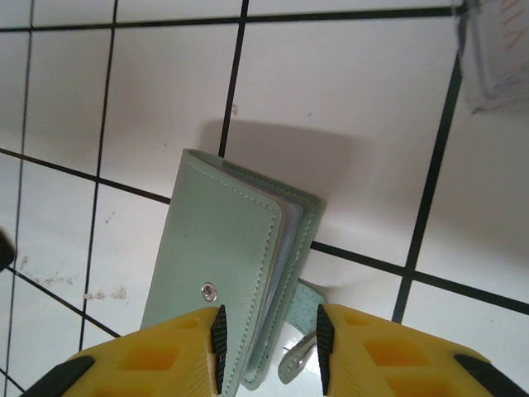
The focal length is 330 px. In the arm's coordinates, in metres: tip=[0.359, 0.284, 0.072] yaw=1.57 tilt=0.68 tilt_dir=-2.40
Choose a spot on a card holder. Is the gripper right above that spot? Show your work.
Card holder: at (240, 231)
Spot straight below the gripper: (334, 279)
Error right in the image ~ -0.026 m
Error up in the image ~ 0.024 m
Image right, in the arm's axes = (cos(yaw), sin(yaw)) = (cos(1.57), sin(1.57)) = (0.001, 1.000)
Image up, in the arm's axes = (-sin(yaw), cos(yaw)) = (-1.000, 0.001)
Move = error right * image right + error up * image up = -0.026 * (0.001, 1.000) + 0.024 * (-1.000, 0.001) = (-0.024, -0.026) m
Goal = tip + move = (0.359, 0.284) + (-0.024, -0.026) = (0.335, 0.258) m
Length of the move = sqrt((-0.024)**2 + (-0.026)**2) = 0.035 m
Lined up (within 0.02 m)? 0.035 >= 0.02, so no
